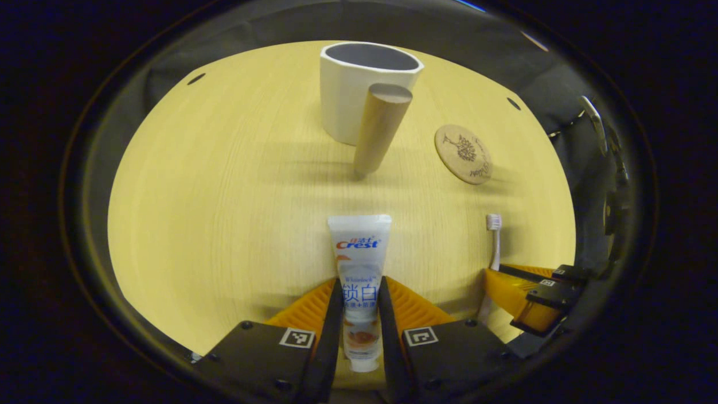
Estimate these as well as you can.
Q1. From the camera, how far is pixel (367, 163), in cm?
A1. 14.2 centimeters.

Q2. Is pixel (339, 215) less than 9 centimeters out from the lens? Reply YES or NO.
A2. NO

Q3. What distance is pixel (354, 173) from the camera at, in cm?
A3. About 16.8 centimeters.

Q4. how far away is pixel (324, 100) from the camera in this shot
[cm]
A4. 13.6 centimeters, roughly.

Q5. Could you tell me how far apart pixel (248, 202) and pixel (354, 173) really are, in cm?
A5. Around 10.4 centimeters, point to point.

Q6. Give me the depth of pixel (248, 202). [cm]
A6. That's 14.7 centimeters.

